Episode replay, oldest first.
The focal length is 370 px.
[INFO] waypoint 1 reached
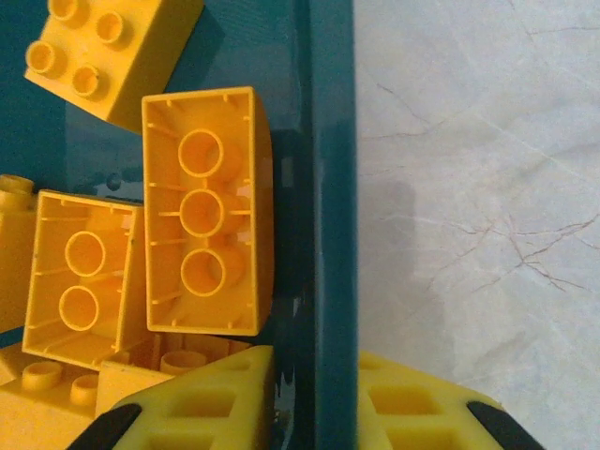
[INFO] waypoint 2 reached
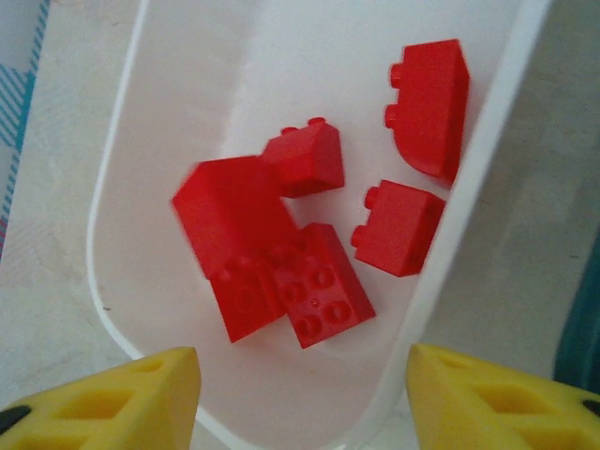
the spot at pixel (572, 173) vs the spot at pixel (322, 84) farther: The spot at pixel (322, 84)
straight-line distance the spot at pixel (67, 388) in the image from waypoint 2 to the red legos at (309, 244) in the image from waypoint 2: 107 mm
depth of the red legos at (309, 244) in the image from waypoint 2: 161 mm
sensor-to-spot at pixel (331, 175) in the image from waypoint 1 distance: 51 mm
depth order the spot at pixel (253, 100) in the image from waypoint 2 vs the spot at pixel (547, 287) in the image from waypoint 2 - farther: The spot at pixel (253, 100) in the image from waypoint 2
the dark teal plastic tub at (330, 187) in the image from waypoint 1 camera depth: 51 mm
